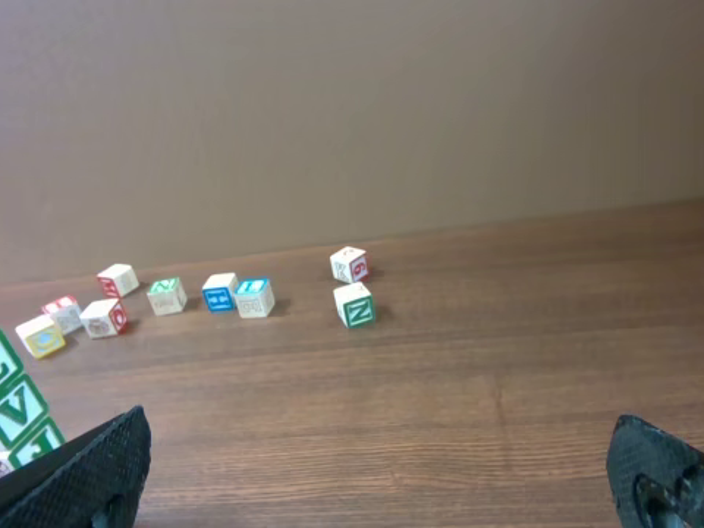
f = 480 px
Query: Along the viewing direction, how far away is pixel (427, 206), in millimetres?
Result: Approximately 615 mm.
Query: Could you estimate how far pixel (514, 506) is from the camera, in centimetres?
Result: Roughly 26.9 cm.
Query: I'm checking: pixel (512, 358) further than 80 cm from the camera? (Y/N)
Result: N
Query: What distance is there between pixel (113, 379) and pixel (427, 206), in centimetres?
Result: About 40.1 cm.
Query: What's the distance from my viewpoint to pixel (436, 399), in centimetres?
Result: Maybe 35.6 cm.
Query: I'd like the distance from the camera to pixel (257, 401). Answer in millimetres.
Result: Depth: 390 mm.
